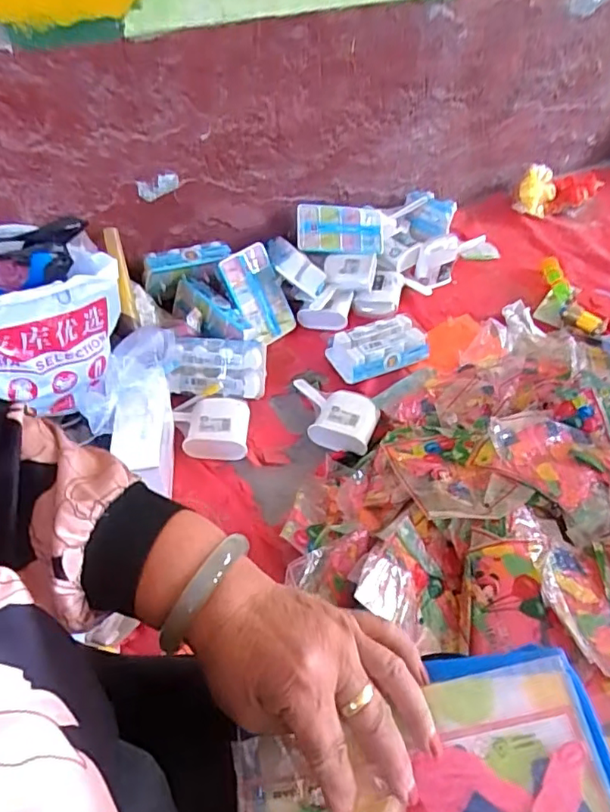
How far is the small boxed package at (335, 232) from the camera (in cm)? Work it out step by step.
Opposite edges: (296, 227), (383, 232)
Actual size ≈ 18.7 cm
Size in the image = sqrt((383 - 296)^2 + (232 - 227)^2) = 87 px
Focal length ≈ 560 px
Depth = focal length * actual size / size in the image = 560 * 18.7 / 87 = 120.4 cm
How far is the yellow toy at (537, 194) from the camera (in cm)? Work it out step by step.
Opposite edges: (548, 167), (522, 214)
Actual size ≈ 14.1 cm
Size in the image = sqrt((548 - 522)^2 + (214 - 167)^2) = 54 px
Depth = focal length * actual size / size in the image = 560 * 14.1 / 54 = 146.2 cm
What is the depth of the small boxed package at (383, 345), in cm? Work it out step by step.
Opposite edges: (330, 364), (424, 334)
Actual size ≈ 19.4 cm
Size in the image = sqrt((424 - 330)^2 + (364 - 334)^2) = 99 px
Depth = focal length * actual size / size in the image = 560 * 19.4 / 99 = 109.7 cm
